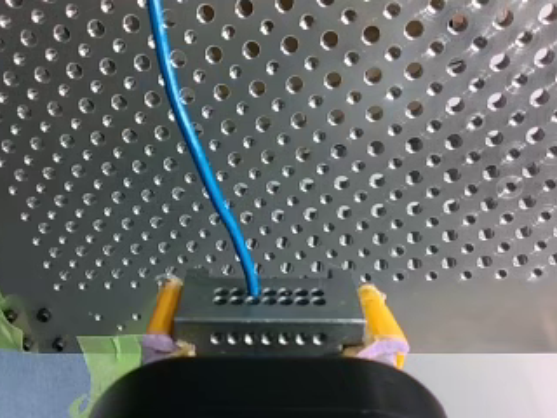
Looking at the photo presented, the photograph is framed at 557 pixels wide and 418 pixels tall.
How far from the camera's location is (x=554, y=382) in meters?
0.417

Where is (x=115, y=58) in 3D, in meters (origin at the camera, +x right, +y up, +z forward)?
(-0.088, 0.081, 0.283)

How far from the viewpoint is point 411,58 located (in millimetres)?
265

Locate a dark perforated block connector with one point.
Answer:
(267, 323)

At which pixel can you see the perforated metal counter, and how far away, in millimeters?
[432, 131], 284 millimeters

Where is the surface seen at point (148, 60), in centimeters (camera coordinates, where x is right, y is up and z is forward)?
(-7.0, 8.0, 28.4)

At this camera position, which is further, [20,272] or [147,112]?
[20,272]

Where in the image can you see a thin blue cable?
(192, 131)

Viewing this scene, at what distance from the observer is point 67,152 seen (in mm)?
318

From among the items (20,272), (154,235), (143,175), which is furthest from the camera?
(20,272)

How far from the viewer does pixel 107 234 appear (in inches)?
13.65

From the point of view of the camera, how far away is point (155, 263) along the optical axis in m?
0.356

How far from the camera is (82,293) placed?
37.8 cm

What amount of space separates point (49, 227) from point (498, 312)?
303 mm

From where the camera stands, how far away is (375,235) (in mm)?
325

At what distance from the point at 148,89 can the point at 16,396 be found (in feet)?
1.365

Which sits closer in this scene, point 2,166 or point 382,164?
point 382,164

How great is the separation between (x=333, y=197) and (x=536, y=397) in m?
0.266

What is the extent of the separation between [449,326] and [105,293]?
241mm

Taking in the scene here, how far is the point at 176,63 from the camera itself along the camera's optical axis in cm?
28.2
